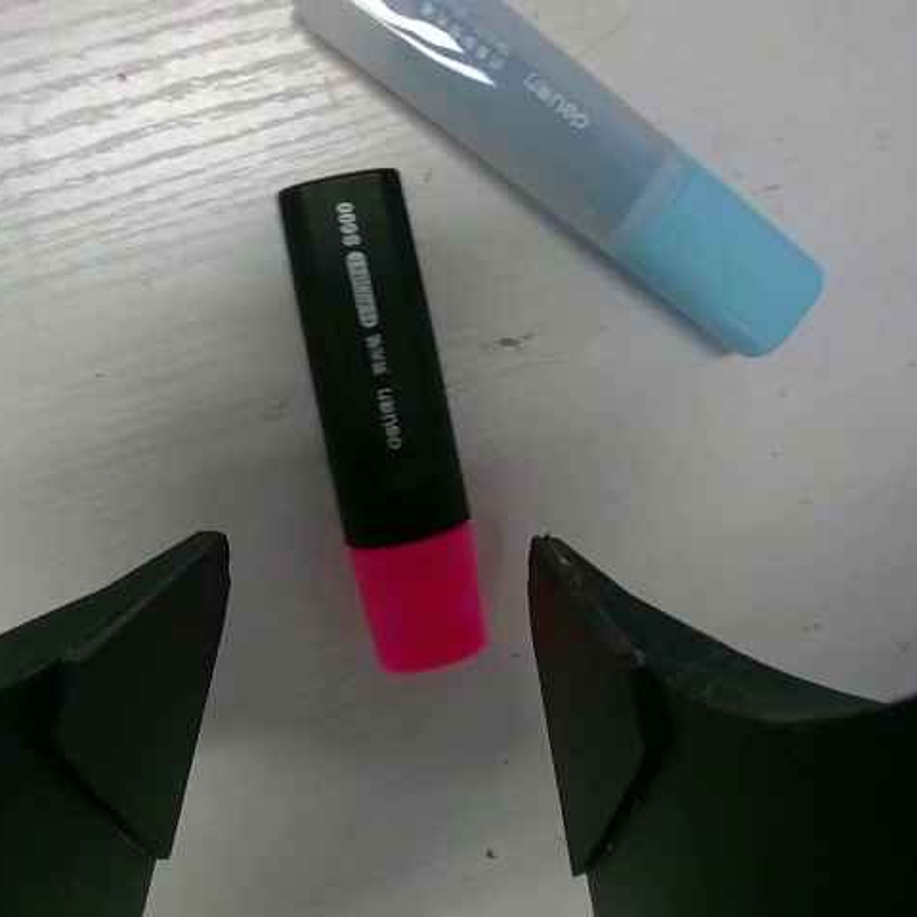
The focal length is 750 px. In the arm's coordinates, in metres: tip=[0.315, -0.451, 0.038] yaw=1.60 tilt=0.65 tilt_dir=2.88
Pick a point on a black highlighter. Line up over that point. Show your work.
Black highlighter: at (379, 402)
Where the gripper would land: (370, 539)
Offset right in the image ≈ 0.002 m
Offset up in the image ≈ 0.029 m
Image right, in the arm's axes = (cos(yaw), sin(yaw)) = (cos(1.60), sin(1.60)) = (-0.029, 1.000)
Image up, in the arm's axes = (-sin(yaw), cos(yaw)) = (-1.000, -0.029)
Move = offset right * image right + offset up * image up = 0.002 * (-0.029, 1.000) + 0.029 * (-1.000, -0.029) = (-0.029, 0.001) m
Goal = tip + move = (0.315, -0.451) + (-0.029, 0.001) = (0.286, -0.450) m
Distance to move = sqrt((-0.029)^2 + 0.001^2) = 0.029 m
Lined up already (within 0.02 m)? 0.029 >= 0.02, so no
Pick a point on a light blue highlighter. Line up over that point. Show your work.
Light blue highlighter: at (570, 134)
Where the gripper would land: (370, 539)
Offset right in the image ≈ 0.037 m
Offset up in the image ≈ 0.078 m
Image right, in the arm's axes = (cos(yaw), sin(yaw)) = (cos(1.60), sin(1.60)) = (-0.029, 1.000)
Image up, in the arm's axes = (-sin(yaw), cos(yaw)) = (-1.000, -0.029)
Move = offset right * image right + offset up * image up = 0.037 * (-0.029, 1.000) + 0.078 * (-1.000, -0.029) = (-0.079, 0.035) m
Goal = tip + move = (0.315, -0.451) + (-0.079, 0.035) = (0.236, -0.416) m
Distance to move = sqrt((-0.079)^2 + 0.035^2) = 0.086 m
Lined up already (within 0.02 m)? 0.086 >= 0.02, so no
